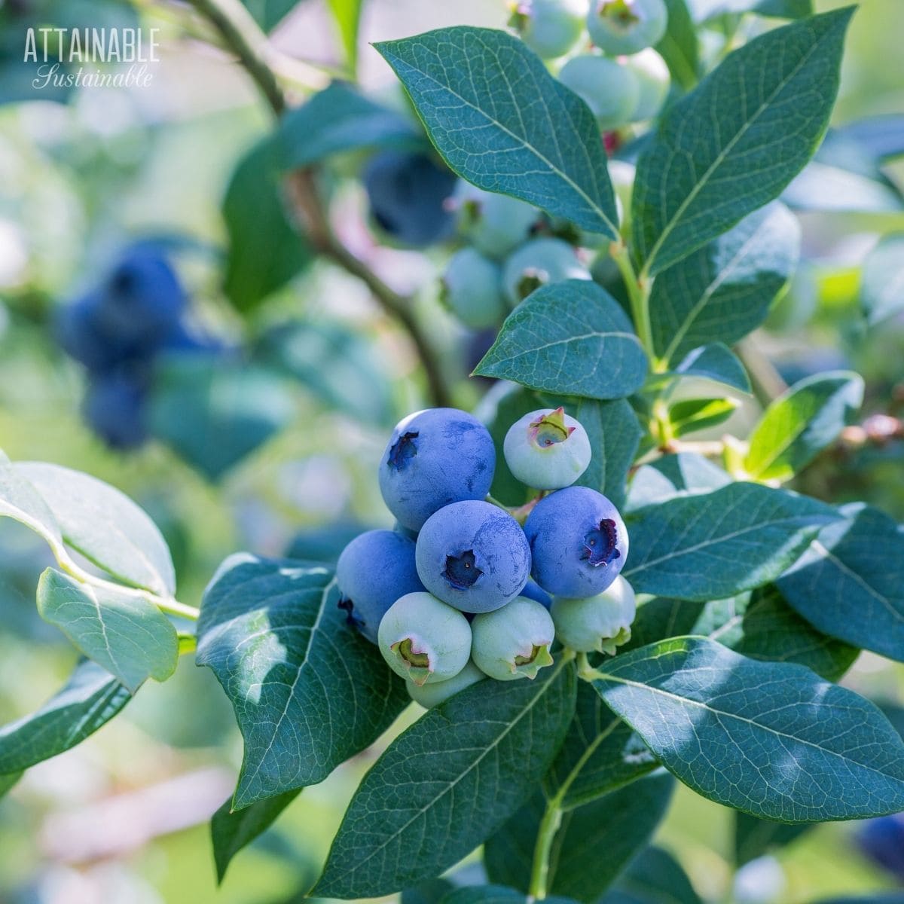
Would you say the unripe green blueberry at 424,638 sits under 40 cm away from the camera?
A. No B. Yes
B
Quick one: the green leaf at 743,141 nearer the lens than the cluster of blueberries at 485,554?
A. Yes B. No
B
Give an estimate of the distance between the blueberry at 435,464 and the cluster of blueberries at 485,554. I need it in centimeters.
1.5 cm
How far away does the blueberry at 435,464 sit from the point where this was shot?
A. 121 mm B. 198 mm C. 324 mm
B
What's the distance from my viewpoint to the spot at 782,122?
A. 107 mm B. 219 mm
B
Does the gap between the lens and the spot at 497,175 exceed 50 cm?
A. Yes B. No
B
